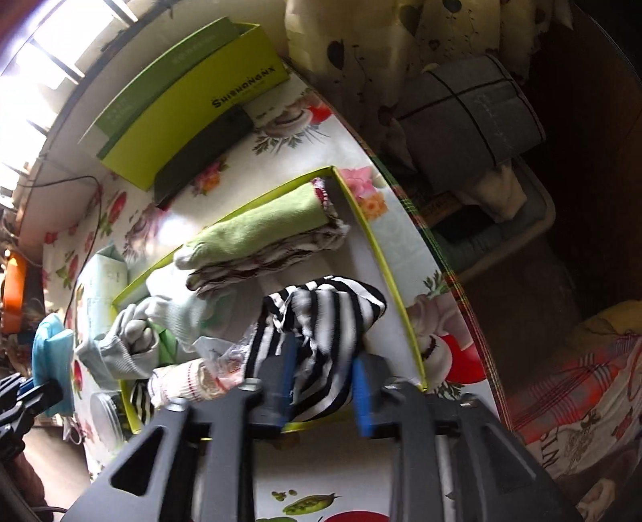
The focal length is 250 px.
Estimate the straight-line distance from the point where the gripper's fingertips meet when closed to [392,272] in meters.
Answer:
0.069

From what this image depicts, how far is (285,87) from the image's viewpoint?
257mm

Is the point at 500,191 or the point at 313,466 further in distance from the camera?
the point at 500,191

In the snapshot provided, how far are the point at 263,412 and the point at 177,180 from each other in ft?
0.971

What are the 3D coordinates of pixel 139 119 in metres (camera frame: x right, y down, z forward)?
(-0.228, -0.193, 0.203)

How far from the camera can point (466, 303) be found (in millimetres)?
144

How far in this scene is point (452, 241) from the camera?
17.57 inches

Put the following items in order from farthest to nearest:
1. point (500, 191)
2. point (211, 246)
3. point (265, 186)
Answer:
point (500, 191) > point (265, 186) > point (211, 246)

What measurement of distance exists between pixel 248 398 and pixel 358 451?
12.2 cm

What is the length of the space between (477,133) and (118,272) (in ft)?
2.011

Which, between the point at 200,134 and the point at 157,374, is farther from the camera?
the point at 200,134

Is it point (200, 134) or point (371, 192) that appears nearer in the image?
point (371, 192)

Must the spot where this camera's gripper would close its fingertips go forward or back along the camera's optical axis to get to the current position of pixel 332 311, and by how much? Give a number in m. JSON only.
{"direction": "back", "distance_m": 0.025}

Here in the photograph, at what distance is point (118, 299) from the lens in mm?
211

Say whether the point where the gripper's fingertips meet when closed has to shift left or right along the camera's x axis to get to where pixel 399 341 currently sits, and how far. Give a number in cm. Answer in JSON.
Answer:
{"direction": "right", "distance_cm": 5.0}

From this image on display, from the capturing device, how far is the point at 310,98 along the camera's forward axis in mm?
233

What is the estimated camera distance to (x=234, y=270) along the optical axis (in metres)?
0.152

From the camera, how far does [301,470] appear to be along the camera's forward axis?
5.80 inches

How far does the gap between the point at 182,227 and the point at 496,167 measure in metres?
0.529

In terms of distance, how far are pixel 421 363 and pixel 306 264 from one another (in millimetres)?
93

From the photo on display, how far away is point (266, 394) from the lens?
76 millimetres

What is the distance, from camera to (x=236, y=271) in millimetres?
153

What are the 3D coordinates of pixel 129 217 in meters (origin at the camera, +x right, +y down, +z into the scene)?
(-0.306, -0.089, 0.300)

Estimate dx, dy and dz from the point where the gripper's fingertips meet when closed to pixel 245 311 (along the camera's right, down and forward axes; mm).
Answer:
(-56, -8, 44)

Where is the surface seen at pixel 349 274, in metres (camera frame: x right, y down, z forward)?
(0.020, 0.001, 0.169)

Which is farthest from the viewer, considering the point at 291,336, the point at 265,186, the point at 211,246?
the point at 265,186

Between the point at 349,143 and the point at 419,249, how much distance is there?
0.114 m
